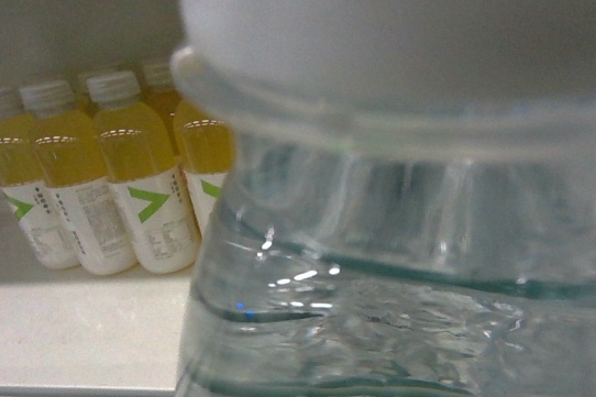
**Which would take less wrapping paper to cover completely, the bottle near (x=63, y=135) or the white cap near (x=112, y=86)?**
the white cap

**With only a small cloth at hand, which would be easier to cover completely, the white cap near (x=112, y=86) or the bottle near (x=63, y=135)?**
the white cap

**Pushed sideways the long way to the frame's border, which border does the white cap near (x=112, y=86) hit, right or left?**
right

